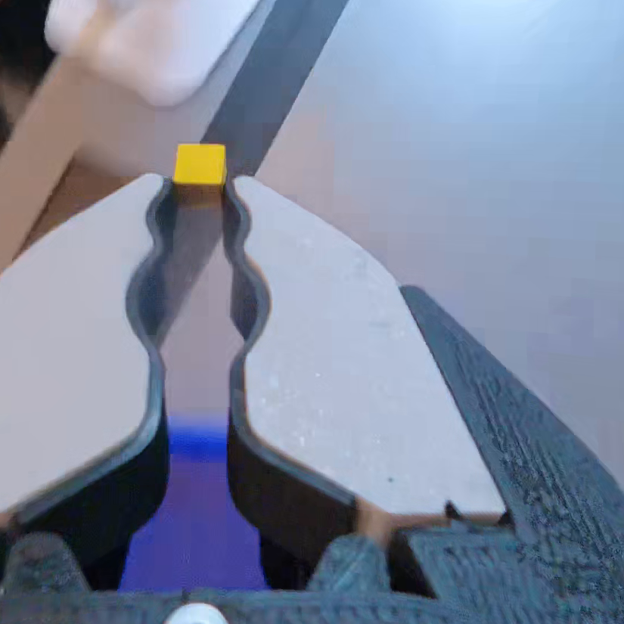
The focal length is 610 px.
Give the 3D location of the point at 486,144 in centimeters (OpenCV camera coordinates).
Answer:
(9.3, -9.6, 34.9)

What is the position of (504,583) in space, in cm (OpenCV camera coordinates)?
(1.7, 2.5, 6.7)

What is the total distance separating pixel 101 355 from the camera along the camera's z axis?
8.0 centimetres

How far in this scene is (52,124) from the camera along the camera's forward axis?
1.366 ft

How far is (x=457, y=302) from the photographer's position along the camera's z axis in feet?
1.12

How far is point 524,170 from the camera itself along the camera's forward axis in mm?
344

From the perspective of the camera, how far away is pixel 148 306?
0.10 m

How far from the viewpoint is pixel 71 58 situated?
0.42 m

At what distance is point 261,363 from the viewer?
83 millimetres

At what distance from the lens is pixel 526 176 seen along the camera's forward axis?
343mm

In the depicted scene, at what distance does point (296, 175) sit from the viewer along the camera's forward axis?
37.0cm

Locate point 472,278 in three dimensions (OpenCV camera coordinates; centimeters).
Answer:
(8.0, -2.2, 34.2)
